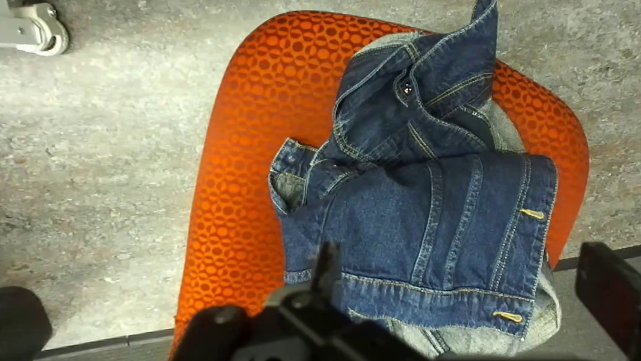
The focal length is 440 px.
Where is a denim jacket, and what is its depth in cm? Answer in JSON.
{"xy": [417, 189], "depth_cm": 40.6}
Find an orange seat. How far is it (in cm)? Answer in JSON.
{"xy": [276, 95], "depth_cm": 52.0}
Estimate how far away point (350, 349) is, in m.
0.089
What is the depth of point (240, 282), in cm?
58.9
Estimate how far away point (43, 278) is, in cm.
116.2
